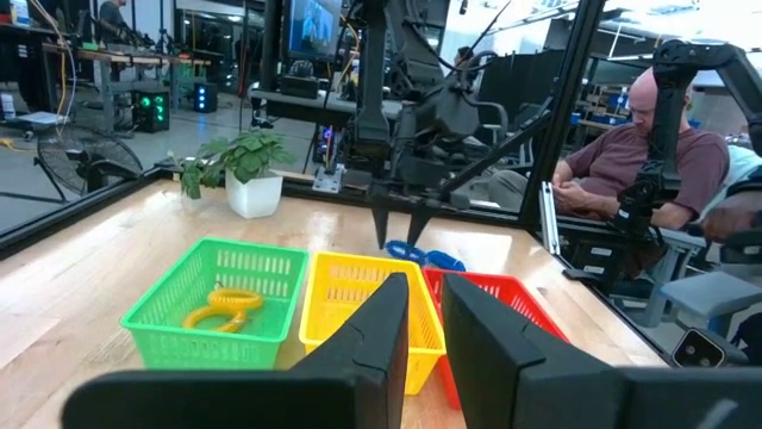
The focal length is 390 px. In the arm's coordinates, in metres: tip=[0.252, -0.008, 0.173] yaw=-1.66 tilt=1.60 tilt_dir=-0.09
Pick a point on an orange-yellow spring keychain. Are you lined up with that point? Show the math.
Orange-yellow spring keychain: pixel (220, 306)
Where the gripper would land if it went straight down: below the image
Offset right in the image ≈ -0.141 m
Offset up in the image ≈ 0.218 m
Image right, in the arm's axes = (cos(yaw), sin(yaw)) = (cos(-1.66), sin(-1.66)) = (-0.089, -0.996)
Image up, in the arm's axes = (-sin(yaw), cos(yaw)) = (0.996, -0.089)
Move = offset right × image right + offset up × image up = -0.141 × (-0.089, -0.996) + 0.218 × (0.996, -0.089) = (0.230, 0.121) m
Target = tip + move = (0.252, -0.008) + (0.230, 0.121) = (0.482, 0.113) m
Length of the move = √(0.230² + 0.121²) = 0.260 m
Lined up (within 0.02 m)? 0.260 ≥ 0.02, so no
